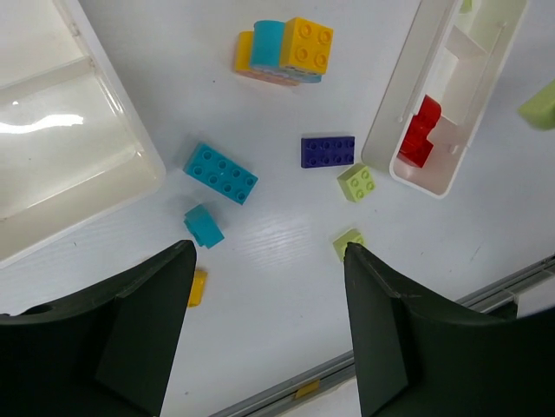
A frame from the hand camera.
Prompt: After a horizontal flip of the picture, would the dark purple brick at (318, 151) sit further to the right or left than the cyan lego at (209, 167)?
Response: left

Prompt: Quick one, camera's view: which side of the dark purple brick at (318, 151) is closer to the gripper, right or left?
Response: left

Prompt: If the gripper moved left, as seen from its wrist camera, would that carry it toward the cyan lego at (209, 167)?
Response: yes

